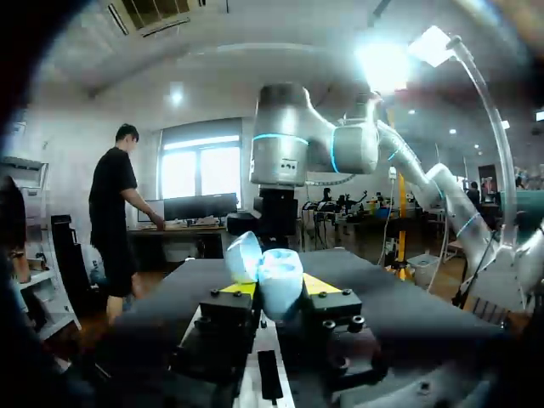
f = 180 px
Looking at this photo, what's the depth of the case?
The range from the camera to the case is 0.114m.
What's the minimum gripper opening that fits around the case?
The real-world width of the case is close to 0.029m.
